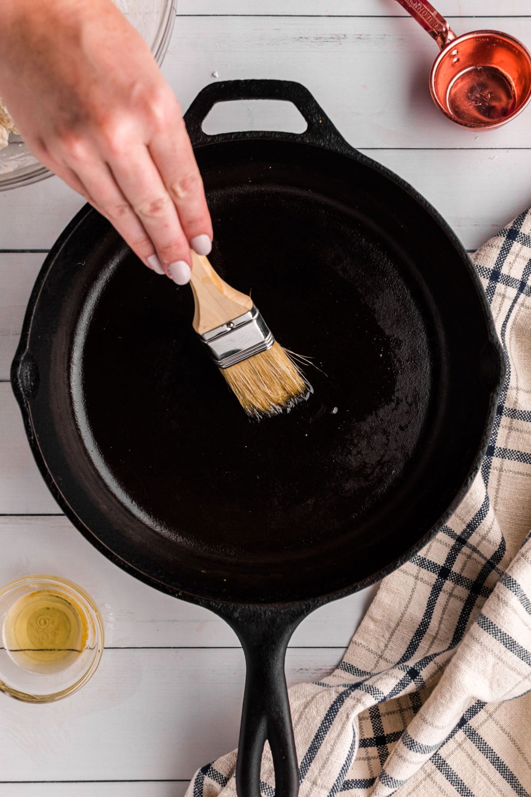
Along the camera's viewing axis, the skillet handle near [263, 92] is 555 millimetres out.
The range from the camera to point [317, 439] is 597 millimetres.
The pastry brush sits 560 millimetres from the camera.
